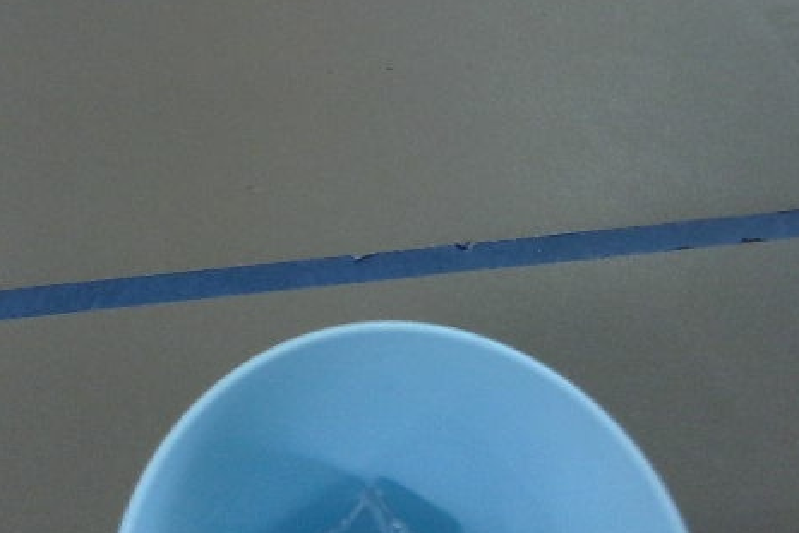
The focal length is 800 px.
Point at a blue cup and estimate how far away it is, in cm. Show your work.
Pixel: (444, 412)
Edge pixels: (144, 472), (654, 472)
Size in the image = 654 - 144 = 510 px
Physical size ≈ 10.0 cm
Depth = focal length * physical size / size in the image = 800 * 10.0 / 510 = 15.7 cm
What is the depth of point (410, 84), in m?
0.28
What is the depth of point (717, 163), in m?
0.26
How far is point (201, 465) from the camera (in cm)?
15.5
